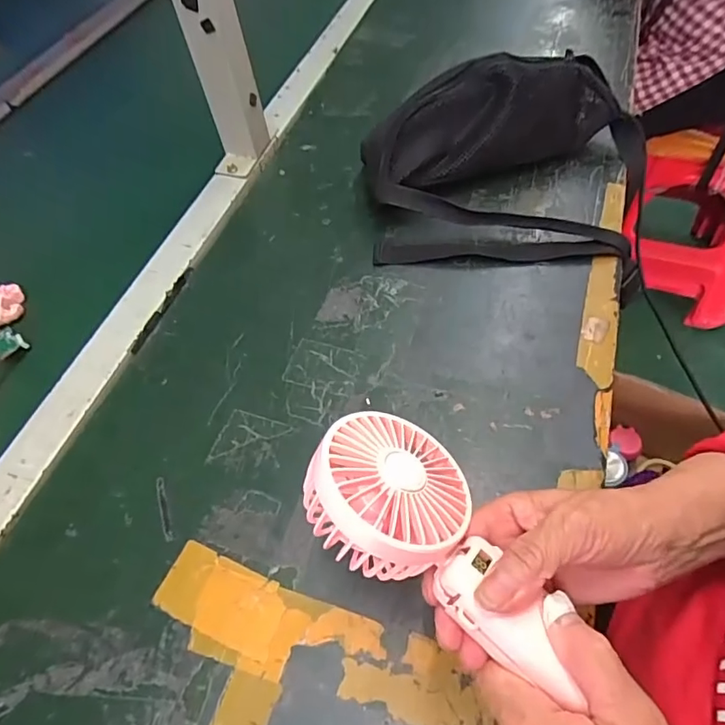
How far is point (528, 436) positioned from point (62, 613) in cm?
33.9

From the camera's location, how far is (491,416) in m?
0.389

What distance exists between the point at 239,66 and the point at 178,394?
1.056ft

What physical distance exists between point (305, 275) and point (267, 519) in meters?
0.231

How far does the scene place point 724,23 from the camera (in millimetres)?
785

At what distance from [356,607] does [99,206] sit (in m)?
0.606

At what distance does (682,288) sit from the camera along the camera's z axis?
3.783ft

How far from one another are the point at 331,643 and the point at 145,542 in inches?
5.87

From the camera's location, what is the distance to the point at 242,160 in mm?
578

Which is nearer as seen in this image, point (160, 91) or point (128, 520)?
point (128, 520)

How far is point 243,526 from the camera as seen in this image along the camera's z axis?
36.2 cm

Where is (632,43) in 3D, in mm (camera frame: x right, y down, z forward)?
(376, -442, 697)

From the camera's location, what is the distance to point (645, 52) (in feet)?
2.894

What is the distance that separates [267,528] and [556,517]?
0.660ft

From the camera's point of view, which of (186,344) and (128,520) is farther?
(186,344)

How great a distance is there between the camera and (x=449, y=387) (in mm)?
406

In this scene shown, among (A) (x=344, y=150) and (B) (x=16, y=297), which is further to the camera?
(A) (x=344, y=150)

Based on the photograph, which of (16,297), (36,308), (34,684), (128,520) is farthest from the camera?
(36,308)

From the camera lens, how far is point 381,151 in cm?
51.9

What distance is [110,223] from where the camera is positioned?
27.47 inches

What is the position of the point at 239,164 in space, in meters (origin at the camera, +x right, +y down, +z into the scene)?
(-0.134, -0.217, 0.575)

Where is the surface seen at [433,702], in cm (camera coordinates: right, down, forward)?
(4.2, 19.5, 28.8)

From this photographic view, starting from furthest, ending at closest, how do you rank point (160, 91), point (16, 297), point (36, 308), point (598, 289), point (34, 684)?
point (36, 308)
point (160, 91)
point (16, 297)
point (598, 289)
point (34, 684)
